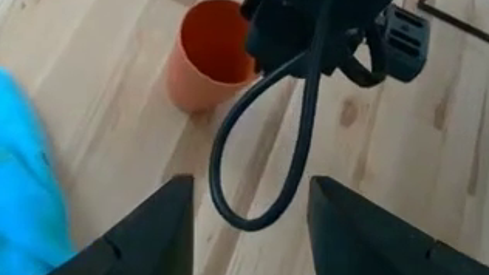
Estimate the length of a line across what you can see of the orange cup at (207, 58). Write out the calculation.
True size ≈ 9.4 cm
Endpoints: (198, 3), (215, 108)
Size in pixels = √((215 - 198)² + (108 - 3)²) = 106 px
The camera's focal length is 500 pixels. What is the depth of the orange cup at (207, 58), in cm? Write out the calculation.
Depth = focal length × true size / size in pixels = 500 × 9.4 / 106 = 44.3 cm
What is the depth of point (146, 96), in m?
0.483
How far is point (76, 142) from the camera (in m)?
0.449
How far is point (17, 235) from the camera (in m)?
0.364
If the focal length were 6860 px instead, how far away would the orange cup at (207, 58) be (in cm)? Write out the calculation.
Depth = focal length × true size / size in pixels = 6860 × 9.4 / 106 = 608.3 cm
